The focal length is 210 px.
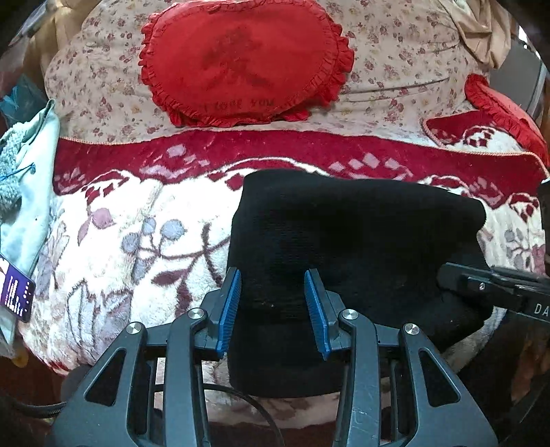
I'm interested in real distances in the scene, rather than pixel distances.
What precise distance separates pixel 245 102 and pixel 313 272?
13.72 inches

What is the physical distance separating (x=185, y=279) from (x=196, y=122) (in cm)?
35.1

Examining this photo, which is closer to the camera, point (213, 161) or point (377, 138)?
point (213, 161)

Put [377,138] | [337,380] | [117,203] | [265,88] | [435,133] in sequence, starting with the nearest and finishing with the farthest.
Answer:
1. [337,380]
2. [117,203]
3. [377,138]
4. [265,88]
5. [435,133]

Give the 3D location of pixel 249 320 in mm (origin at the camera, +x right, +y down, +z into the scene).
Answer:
(-14, 60, 123)

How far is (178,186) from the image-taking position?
223 millimetres

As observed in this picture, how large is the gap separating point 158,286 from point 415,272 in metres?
0.212

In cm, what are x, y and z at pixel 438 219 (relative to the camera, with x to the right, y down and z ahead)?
(12.5, -0.4, 12.4)

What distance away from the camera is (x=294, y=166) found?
9.51 inches

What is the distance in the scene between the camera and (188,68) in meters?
0.280

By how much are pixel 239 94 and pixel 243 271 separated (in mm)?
333

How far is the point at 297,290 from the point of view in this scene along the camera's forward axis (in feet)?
0.418

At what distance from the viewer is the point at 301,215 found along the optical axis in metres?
0.133

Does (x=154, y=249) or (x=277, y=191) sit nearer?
(x=277, y=191)

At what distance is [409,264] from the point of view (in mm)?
130

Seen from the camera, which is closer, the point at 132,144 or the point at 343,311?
the point at 343,311

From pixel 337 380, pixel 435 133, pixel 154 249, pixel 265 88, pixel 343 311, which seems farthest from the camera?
pixel 435 133

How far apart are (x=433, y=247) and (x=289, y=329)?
0.122m

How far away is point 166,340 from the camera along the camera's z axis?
0.066 meters

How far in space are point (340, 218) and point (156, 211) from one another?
0.183 meters

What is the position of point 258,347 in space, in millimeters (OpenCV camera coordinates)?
(-9, 76, 117)

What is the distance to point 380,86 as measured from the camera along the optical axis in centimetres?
38.5

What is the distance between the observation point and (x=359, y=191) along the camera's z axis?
0.132 meters
